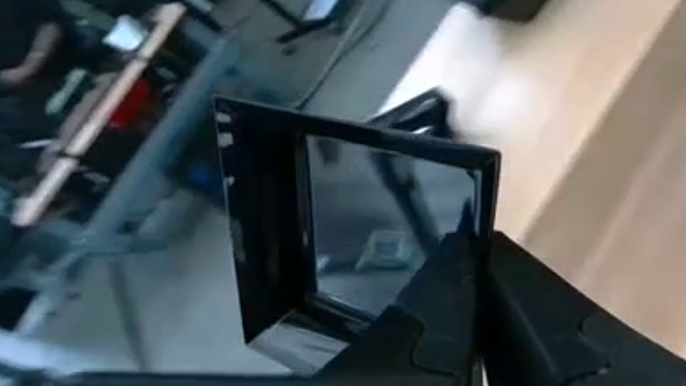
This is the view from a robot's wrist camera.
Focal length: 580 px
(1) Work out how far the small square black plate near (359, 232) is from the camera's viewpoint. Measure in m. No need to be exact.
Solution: 0.13
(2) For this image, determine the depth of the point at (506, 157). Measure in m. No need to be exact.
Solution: 0.31
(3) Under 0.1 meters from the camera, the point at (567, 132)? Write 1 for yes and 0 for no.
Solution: 0
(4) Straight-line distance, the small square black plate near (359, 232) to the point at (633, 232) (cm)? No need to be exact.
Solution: 34
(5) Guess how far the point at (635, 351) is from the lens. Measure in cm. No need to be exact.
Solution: 6
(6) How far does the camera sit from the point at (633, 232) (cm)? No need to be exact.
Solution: 40
